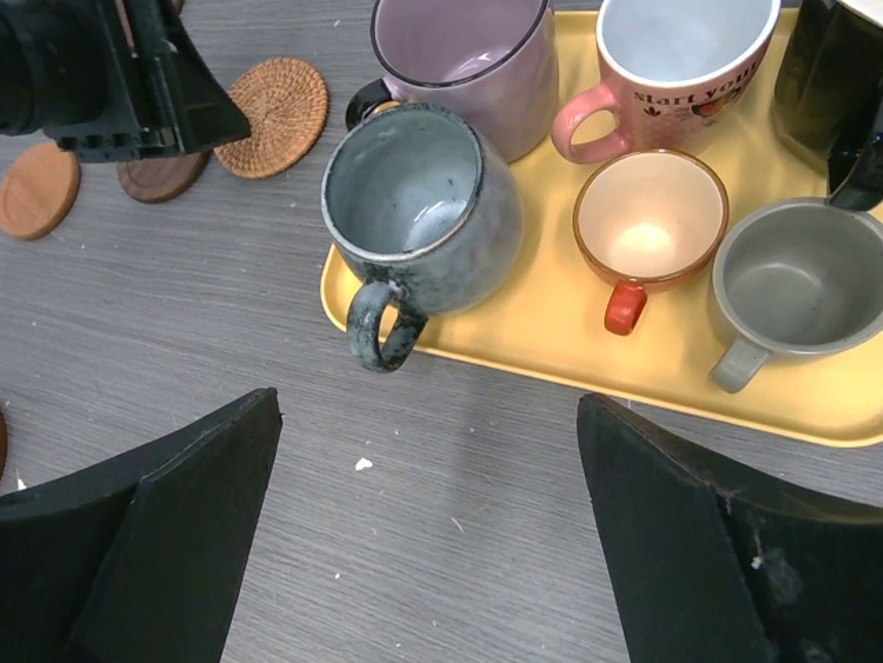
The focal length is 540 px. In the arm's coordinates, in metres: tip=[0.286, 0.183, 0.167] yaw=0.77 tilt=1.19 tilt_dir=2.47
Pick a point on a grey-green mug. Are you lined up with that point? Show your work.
Grey-green mug: pixel (420, 209)
Going straight down, the gripper lands at: (522, 450)
Error right in the picture ≈ -0.051 m
Error up in the picture ≈ 0.141 m
Picture right, in the arm's axes = (cos(yaw), sin(yaw)) = (cos(0.77), sin(0.77)) = (0.718, 0.696)
Picture up, in the arm's axes = (-sin(yaw), cos(yaw)) = (-0.696, 0.718)
Move = error right * picture right + error up * picture up = -0.051 * (0.718, 0.696) + 0.141 * (-0.696, 0.718) = (-0.135, 0.066) m
Target = tip + move = (0.286, 0.183) + (-0.135, 0.066) = (0.151, 0.249) m
Distance to move = sqrt((-0.135)^2 + 0.066^2) = 0.150 m
Lined up (within 0.02 m)? 0.150 >= 0.02, so no
